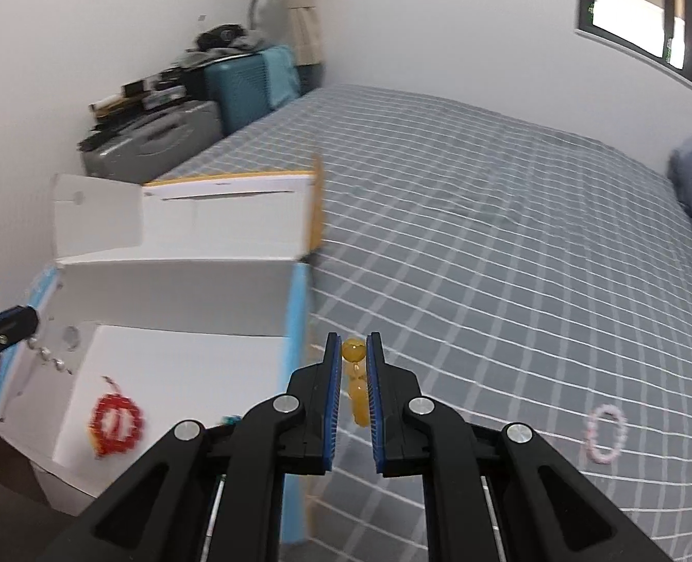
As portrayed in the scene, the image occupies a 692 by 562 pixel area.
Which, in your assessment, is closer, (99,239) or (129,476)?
(129,476)

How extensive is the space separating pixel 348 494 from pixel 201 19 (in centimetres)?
141.4

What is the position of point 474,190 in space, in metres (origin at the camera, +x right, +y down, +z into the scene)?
(0.277, -0.194, 0.628)

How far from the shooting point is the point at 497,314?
15.23 inches

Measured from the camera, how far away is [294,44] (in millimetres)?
950

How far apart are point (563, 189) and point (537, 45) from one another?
0.534 meters

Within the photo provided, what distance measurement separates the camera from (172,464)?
50mm

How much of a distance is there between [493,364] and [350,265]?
24.0 centimetres

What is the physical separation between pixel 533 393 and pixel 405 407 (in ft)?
1.021

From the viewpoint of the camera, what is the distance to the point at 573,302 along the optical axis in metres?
0.394

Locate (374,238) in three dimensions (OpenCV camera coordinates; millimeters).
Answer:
(46, -68, 507)

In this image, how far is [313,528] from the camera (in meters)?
0.217

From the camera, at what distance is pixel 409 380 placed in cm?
8.9

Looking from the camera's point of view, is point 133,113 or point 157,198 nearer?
point 157,198

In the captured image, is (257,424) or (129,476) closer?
(129,476)

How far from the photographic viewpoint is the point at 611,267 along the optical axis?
0.450 meters

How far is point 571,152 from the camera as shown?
730 millimetres
